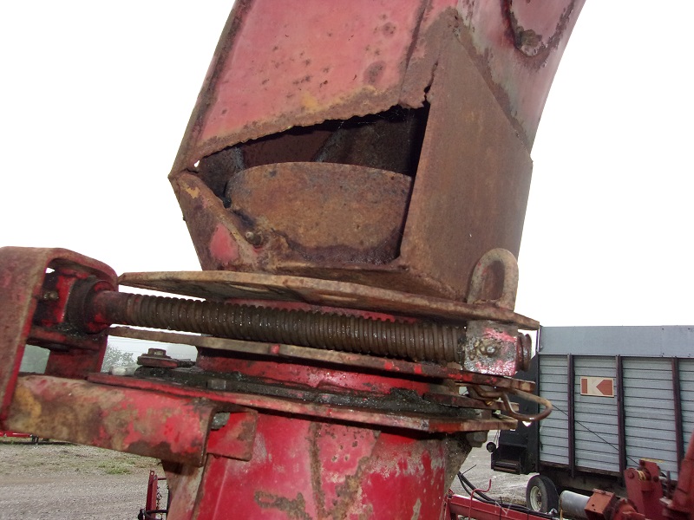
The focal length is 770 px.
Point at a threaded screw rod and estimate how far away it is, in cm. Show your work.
Location: (281, 325)
Edge pixels: (86, 307), (463, 346)
Size in the image = √((463 − 86)² + (346 − 307)²) = 379 px
Real size ≈ 34.0 cm
Depth = focal length × real size / size in the image = 770 × 34.0 / 379 = 69.1 cm
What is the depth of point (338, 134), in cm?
93.3
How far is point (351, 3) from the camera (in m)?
0.747
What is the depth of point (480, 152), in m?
0.754
